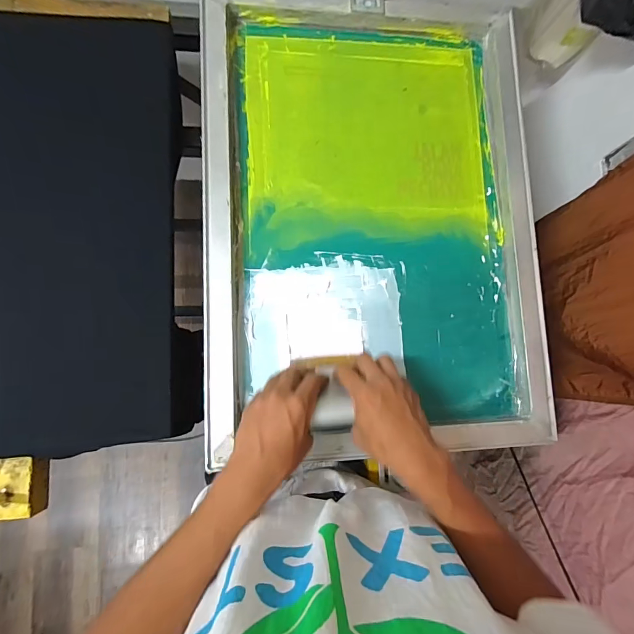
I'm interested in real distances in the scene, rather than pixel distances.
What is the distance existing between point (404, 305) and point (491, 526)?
0.29 metres

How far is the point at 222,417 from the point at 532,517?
582 mm

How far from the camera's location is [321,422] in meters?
0.40

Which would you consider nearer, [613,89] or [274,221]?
[274,221]

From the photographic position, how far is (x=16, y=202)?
505 mm

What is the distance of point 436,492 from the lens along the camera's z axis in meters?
0.34

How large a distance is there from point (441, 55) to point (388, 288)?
0.39 metres

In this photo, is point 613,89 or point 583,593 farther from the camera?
point 613,89

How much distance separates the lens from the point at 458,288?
1.808 feet

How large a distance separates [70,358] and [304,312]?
0.32 metres

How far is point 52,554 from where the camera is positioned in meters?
1.22

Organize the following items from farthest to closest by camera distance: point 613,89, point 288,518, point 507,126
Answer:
point 613,89 → point 507,126 → point 288,518

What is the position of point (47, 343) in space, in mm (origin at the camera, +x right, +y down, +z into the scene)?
(-345, 36, 511)

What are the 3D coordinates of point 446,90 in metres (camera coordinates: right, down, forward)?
(0.204, -0.348, 0.605)

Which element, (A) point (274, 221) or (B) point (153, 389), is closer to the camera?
(A) point (274, 221)

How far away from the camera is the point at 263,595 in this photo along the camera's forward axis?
0.24 meters

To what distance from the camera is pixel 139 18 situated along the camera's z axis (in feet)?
1.94

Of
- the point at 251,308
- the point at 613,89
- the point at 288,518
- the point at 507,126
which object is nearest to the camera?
the point at 288,518

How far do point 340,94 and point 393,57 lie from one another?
11.0cm

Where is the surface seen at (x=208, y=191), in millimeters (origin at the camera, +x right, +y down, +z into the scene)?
(-140, -163, 522)

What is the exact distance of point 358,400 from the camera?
38.8 centimetres

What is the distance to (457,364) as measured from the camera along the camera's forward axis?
531 mm

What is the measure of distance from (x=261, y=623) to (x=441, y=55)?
74.7 cm
